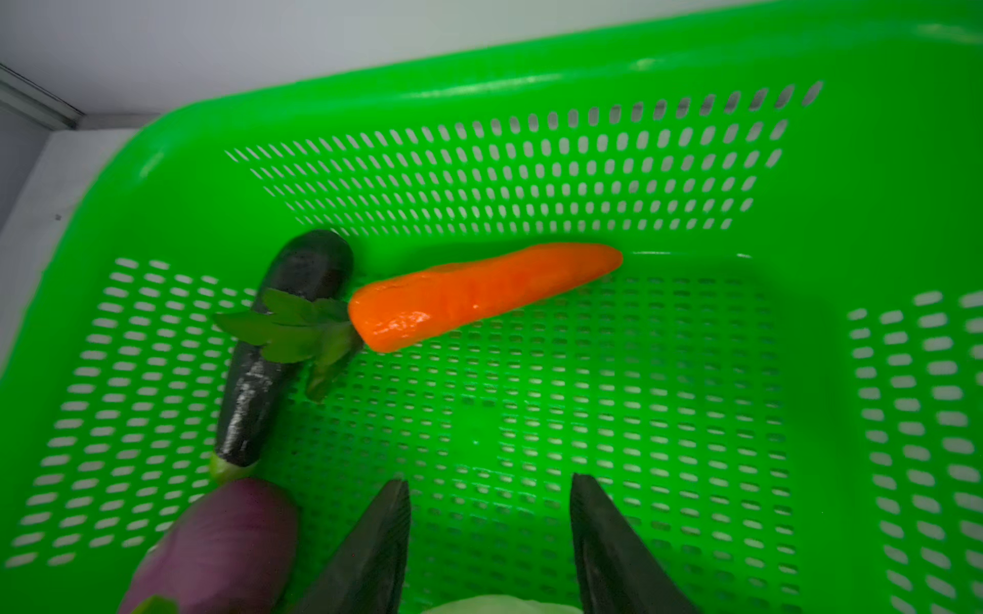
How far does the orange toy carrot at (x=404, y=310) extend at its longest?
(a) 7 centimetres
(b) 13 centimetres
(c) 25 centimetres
(b)
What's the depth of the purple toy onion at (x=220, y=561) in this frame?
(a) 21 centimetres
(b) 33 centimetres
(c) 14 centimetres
(c)
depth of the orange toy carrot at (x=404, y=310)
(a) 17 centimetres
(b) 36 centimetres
(a)
